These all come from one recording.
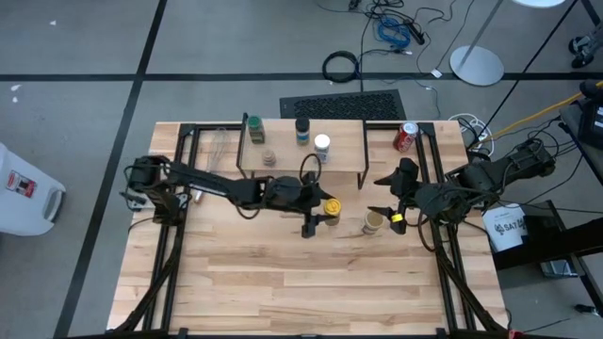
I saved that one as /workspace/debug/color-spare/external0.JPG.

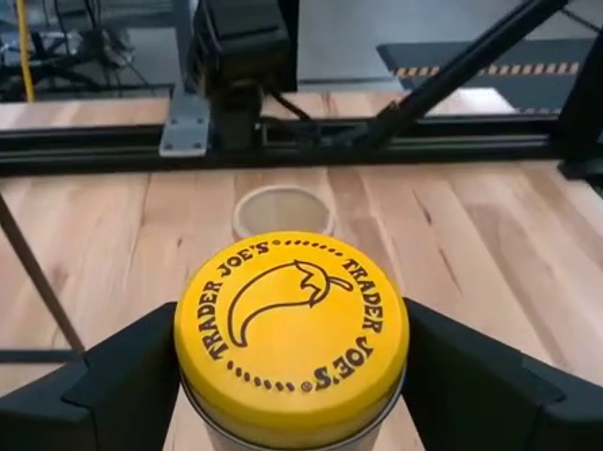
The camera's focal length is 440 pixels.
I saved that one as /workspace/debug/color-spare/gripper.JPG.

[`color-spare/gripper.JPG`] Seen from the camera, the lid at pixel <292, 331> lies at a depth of 8 centimeters.
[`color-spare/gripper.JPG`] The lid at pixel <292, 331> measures 4 centimeters across.
